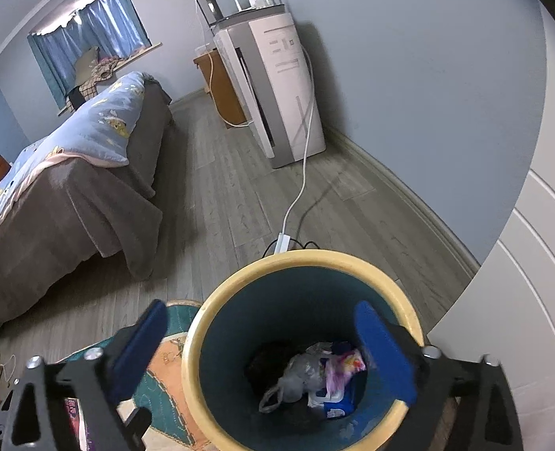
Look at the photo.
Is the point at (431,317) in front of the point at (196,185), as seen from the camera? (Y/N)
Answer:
Y
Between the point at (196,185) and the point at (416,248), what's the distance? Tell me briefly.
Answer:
Roughly 881 millimetres.
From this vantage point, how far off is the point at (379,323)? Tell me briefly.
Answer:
About 86 millimetres from the camera.
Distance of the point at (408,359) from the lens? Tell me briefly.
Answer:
64 millimetres or so.
